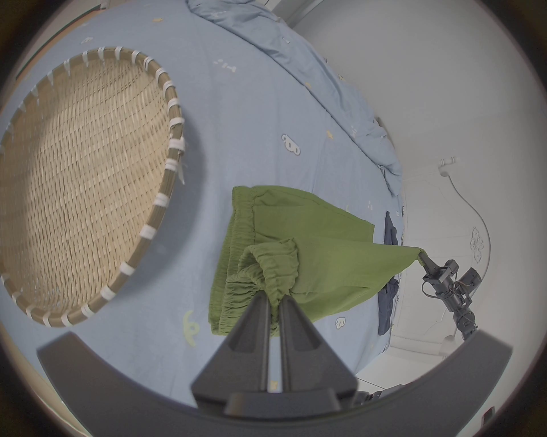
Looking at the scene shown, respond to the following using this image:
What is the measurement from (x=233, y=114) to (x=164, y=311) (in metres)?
0.31

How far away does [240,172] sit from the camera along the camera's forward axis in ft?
0.70

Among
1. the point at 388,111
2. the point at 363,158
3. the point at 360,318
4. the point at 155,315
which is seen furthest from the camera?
the point at 388,111

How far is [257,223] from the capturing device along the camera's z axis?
0.678 feet

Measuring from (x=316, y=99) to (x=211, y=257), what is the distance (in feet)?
1.75

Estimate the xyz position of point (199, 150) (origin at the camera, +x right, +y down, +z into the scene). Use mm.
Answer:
(-102, -94, 179)

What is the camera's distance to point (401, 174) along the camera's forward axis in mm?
713

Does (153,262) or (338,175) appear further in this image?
(338,175)

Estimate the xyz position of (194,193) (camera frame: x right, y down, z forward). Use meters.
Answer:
(-0.101, -0.032, 0.172)

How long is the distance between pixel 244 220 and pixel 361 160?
0.55 metres

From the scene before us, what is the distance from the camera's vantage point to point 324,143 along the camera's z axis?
1.179 feet

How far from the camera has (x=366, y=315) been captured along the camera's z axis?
0.43 meters

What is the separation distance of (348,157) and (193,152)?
17.95 inches

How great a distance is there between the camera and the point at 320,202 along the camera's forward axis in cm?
30.1

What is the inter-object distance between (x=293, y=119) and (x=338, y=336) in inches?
22.48

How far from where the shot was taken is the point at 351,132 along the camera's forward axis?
1.525 ft

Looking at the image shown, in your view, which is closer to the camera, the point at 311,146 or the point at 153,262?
the point at 153,262

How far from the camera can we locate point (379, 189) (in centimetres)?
61.0

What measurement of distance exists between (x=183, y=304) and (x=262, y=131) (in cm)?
29.5

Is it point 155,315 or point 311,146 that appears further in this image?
point 311,146

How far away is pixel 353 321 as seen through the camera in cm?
36.6

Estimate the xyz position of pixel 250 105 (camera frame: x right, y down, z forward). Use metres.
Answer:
(-0.043, -0.216, 0.236)

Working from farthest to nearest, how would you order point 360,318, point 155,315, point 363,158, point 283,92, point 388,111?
point 388,111, point 363,158, point 360,318, point 283,92, point 155,315
